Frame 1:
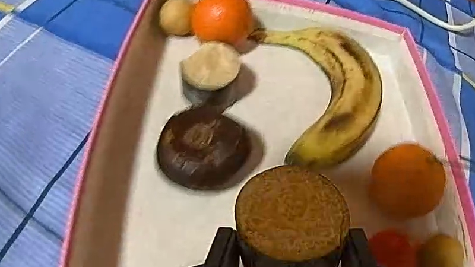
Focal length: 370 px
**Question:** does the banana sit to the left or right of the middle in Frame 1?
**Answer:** right

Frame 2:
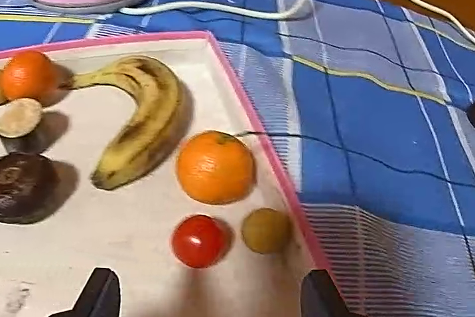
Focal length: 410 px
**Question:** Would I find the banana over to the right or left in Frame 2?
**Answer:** left

